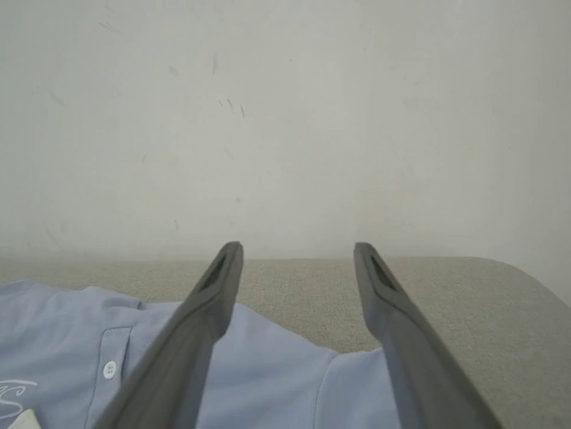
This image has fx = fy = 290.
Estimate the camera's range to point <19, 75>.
473 mm

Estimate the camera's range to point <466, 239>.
507 mm

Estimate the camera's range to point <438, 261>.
401 mm

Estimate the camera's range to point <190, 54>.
441 mm

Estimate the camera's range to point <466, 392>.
53 mm

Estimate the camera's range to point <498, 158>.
449 mm

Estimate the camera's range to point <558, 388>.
205 mm

